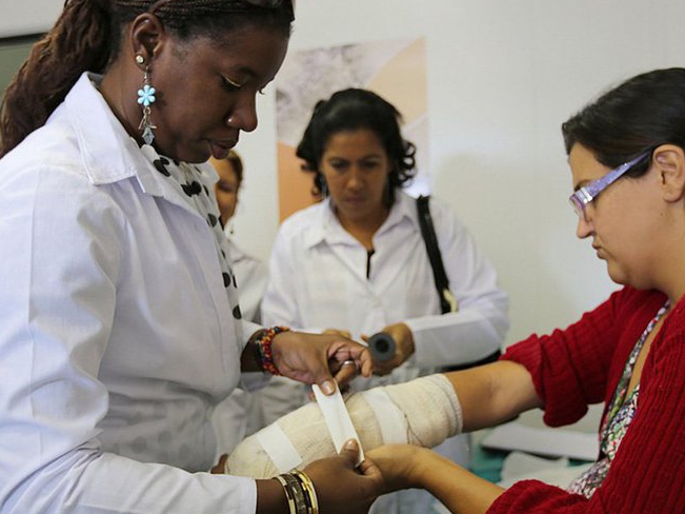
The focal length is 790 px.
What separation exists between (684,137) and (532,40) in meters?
1.79

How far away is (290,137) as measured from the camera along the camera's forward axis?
3.13 m

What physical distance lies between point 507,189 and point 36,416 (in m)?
2.24

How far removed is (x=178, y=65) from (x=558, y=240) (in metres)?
2.02

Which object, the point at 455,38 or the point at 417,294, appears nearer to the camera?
the point at 417,294

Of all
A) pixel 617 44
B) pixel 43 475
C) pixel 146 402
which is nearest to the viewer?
pixel 43 475

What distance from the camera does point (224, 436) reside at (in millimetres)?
2262

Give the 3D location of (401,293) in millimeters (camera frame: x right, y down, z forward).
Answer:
(171, 105, 2275)

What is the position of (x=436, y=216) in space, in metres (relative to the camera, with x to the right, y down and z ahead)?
(0.28, -0.12, 2.35)

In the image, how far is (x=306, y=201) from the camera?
3127 millimetres

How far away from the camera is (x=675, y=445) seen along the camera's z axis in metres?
0.87

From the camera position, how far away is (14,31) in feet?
11.5

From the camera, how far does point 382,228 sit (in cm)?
233

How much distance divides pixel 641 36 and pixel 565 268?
83cm

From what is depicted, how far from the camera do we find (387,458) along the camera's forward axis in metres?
1.16

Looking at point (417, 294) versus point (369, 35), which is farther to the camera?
point (369, 35)

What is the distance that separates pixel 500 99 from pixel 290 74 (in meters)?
0.83

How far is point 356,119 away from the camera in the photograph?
7.44ft

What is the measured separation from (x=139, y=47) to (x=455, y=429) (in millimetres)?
828

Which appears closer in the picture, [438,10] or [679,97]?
[679,97]

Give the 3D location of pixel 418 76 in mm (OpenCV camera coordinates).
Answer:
(282, -668, 2936)

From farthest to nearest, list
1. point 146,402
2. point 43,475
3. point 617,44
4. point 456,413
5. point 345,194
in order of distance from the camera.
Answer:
point 617,44, point 345,194, point 456,413, point 146,402, point 43,475

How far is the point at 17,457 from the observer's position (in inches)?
33.3
